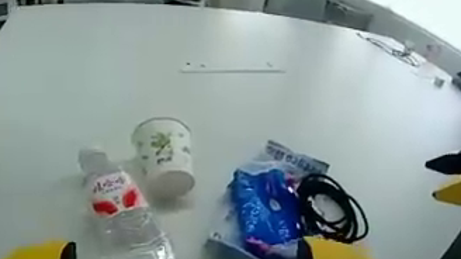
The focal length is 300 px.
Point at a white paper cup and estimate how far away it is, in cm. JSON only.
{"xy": [160, 138], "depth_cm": 33.9}
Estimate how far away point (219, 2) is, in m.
3.52
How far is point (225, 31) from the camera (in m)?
0.96
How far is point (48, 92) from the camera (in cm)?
48.9
